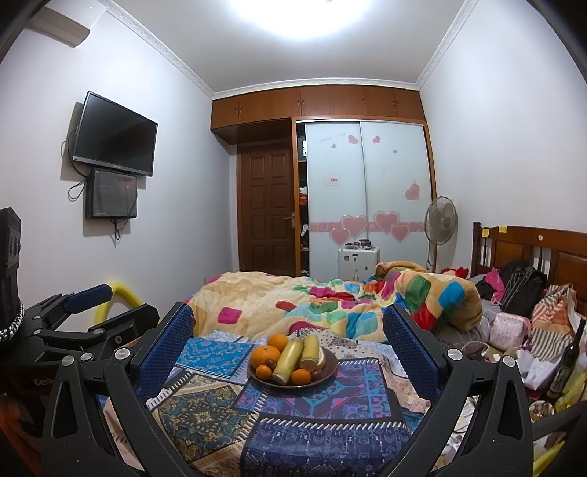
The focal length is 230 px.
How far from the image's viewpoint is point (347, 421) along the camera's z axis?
273 millimetres

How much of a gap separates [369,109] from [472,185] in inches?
54.75

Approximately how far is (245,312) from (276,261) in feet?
7.162

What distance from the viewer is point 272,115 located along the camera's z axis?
2275 mm

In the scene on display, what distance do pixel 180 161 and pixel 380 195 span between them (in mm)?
2024

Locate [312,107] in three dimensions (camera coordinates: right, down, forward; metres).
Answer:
(0.286, -1.511, 2.187)

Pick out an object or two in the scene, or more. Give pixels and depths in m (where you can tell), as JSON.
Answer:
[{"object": "dark brown plate", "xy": [330, 367], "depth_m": 0.427}, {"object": "rumpled colourful blanket", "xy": [330, 297]}, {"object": "wooden headboard", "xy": [531, 250]}, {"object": "patterned cloth", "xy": [206, 414], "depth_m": 0.287}, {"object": "dark bottle", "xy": [566, 363]}]

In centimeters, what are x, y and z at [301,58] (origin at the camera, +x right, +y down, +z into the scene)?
(14.5, -186.2, 171.6)

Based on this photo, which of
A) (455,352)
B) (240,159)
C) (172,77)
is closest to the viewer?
(455,352)

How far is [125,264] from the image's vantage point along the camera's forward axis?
1265 millimetres

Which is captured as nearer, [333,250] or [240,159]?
[333,250]

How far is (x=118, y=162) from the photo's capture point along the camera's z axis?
42.45 inches

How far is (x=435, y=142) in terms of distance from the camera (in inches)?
73.23

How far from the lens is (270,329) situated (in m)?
0.745

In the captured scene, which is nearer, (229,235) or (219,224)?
(219,224)

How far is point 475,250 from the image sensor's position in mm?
1299

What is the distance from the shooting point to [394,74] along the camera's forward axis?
180.0cm

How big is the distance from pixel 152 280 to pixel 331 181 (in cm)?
193.2
